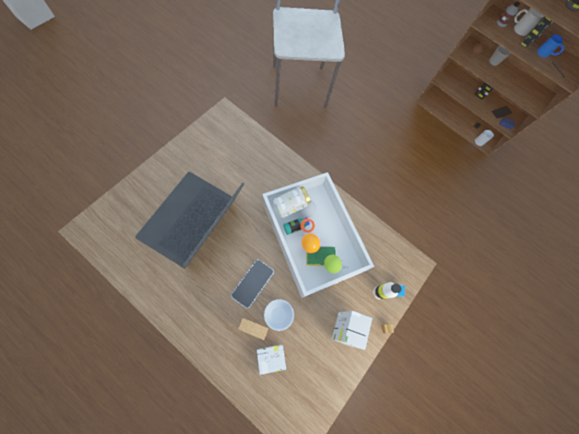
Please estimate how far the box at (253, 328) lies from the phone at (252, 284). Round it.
about 0.15 m
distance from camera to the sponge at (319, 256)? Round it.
about 1.04 m
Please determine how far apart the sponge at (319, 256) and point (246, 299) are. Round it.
about 0.29 m
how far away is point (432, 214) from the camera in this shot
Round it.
about 2.05 m
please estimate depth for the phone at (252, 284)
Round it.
about 1.02 m
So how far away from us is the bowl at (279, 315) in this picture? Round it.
about 0.99 m
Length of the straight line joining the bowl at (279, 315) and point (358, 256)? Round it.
about 0.35 m
